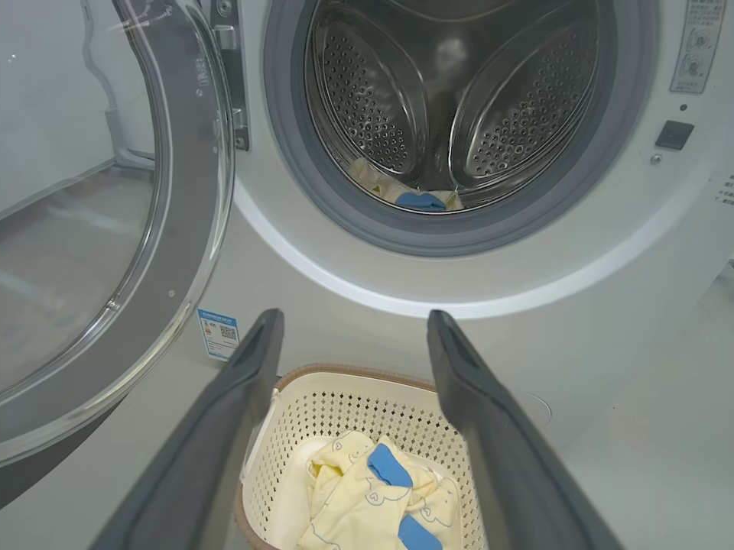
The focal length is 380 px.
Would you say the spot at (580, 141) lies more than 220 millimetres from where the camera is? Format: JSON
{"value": true}
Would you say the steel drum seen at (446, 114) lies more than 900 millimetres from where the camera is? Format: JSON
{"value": false}
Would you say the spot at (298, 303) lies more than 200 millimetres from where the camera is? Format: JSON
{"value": true}
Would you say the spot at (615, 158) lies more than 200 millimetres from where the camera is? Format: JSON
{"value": true}
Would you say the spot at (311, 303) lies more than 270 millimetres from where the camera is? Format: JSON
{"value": true}
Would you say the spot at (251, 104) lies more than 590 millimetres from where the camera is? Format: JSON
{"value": false}
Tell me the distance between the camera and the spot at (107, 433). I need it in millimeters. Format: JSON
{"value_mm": 541}
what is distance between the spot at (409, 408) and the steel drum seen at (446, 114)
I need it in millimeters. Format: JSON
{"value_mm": 376}
